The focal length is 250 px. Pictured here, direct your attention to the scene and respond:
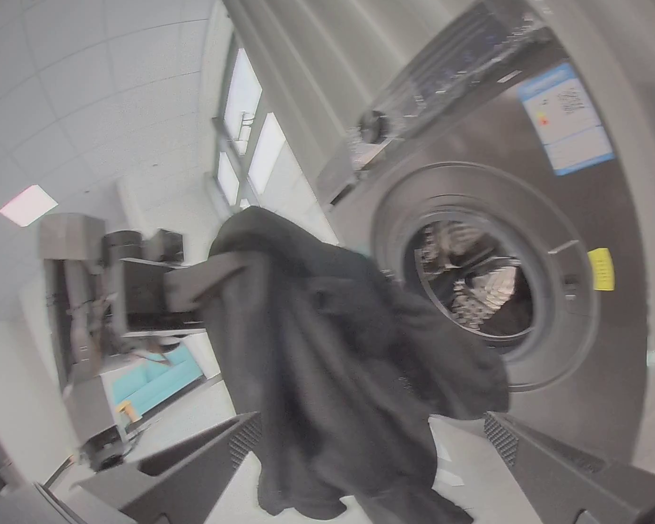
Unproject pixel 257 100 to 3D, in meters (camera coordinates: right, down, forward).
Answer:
(-0.651, -1.409, 1.975)

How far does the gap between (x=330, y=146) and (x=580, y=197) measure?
3.543 feet

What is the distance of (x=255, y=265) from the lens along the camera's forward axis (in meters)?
0.14

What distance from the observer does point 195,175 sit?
373.9 cm

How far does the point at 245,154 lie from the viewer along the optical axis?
8.586 ft

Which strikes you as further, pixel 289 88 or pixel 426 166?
pixel 289 88

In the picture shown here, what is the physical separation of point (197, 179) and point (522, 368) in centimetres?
460.8

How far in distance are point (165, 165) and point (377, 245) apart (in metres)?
3.74

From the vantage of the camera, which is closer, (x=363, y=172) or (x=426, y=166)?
(x=426, y=166)

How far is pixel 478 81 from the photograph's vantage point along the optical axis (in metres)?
0.22

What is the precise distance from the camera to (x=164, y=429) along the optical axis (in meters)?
2.40

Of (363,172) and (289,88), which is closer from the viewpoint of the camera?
(363,172)

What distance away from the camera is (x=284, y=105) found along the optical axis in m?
1.25

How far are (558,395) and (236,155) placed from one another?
335.3 cm

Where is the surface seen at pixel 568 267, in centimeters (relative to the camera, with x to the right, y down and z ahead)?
(29.4, -0.2, 21.5)

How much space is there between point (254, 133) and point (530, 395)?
2701 millimetres

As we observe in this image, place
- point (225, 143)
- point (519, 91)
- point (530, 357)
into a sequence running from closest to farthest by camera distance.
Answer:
point (519, 91) → point (530, 357) → point (225, 143)

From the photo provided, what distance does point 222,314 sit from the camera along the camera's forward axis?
0.471ft

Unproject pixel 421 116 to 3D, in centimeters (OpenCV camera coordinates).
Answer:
(12.3, -20.8, 30.3)

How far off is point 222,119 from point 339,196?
3.12 meters

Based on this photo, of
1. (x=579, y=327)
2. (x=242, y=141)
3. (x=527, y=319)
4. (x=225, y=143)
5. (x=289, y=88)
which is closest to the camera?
(x=579, y=327)

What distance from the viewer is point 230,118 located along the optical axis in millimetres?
2656

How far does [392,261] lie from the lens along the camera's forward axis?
522 millimetres
